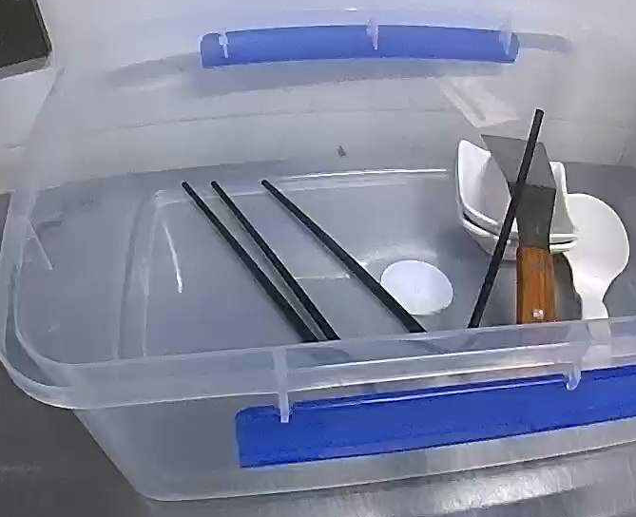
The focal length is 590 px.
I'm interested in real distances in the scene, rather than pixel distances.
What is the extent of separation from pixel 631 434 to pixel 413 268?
18.0cm

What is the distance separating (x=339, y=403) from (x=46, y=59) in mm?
366

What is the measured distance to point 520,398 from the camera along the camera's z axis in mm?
193

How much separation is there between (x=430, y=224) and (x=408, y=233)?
21mm

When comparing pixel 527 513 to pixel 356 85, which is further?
pixel 356 85

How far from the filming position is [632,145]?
0.51 m

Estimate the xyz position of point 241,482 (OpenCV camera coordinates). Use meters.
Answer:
(-0.035, 0.106, 0.263)

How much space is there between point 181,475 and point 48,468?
9.2 centimetres

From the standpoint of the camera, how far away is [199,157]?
1.567ft

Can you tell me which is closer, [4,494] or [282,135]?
[4,494]

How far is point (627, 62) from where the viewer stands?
45.5 centimetres

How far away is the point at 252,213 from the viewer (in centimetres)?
43.5

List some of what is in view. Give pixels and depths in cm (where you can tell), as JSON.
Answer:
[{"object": "wood-handled scraper", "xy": [534, 261], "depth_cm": 34.5}, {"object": "clear plastic bin", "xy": [159, 385]}]

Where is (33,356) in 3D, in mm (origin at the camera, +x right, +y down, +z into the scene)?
(-91, 29, 170)

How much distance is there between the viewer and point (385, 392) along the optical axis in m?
0.18

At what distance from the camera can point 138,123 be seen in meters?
0.45

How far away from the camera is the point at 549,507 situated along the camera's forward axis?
0.919ft

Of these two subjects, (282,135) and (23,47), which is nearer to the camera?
(23,47)
